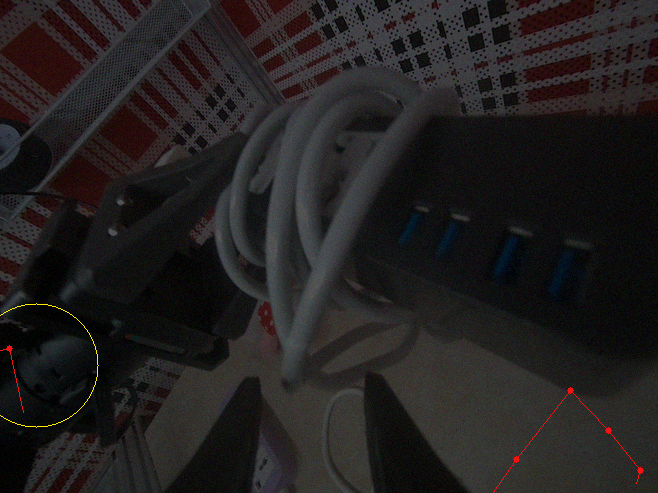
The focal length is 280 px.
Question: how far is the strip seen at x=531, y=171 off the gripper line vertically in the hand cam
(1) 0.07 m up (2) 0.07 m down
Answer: (1) 0.07 m up

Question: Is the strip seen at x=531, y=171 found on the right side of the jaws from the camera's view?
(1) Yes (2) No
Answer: (1) Yes

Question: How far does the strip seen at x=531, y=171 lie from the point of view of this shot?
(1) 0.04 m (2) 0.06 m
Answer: (2) 0.06 m

